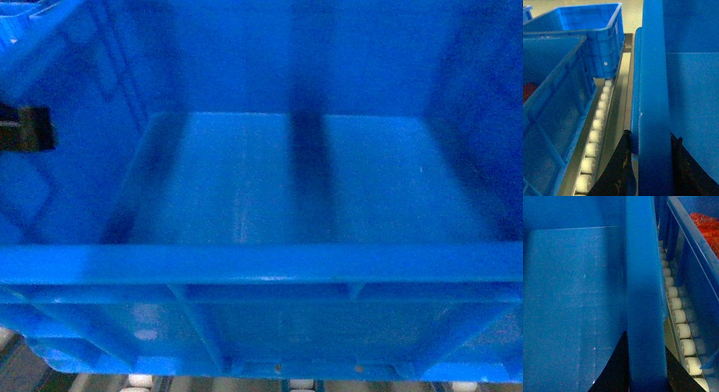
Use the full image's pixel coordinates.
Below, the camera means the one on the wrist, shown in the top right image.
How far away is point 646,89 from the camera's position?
0.085m

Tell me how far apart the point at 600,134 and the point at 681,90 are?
0.219 metres

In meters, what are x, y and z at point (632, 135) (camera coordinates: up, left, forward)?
(-0.019, -0.006, 0.083)

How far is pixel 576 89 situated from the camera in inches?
14.84

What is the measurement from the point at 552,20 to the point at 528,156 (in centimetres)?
70.5

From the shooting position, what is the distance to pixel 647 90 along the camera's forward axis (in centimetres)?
8.5

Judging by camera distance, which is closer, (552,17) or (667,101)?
(667,101)

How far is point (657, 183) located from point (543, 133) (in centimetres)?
22.7

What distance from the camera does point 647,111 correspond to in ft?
0.262

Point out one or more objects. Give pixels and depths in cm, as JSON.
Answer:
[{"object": "neighbour crate", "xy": [545, 106], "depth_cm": 26.4}]

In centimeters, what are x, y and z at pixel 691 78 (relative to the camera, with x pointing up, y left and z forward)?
(3.4, -12.0, 27.0)

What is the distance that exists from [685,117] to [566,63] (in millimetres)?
238

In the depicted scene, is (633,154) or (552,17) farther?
(552,17)

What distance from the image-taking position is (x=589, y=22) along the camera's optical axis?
2.696 ft

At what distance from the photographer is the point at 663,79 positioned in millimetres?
87

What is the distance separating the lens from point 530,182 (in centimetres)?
23.0

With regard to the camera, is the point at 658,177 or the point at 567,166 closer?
the point at 658,177

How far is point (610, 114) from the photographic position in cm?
46.1
